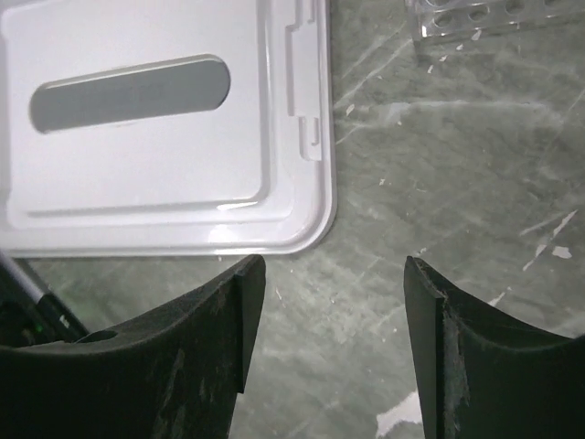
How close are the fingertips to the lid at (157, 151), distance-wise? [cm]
18.0
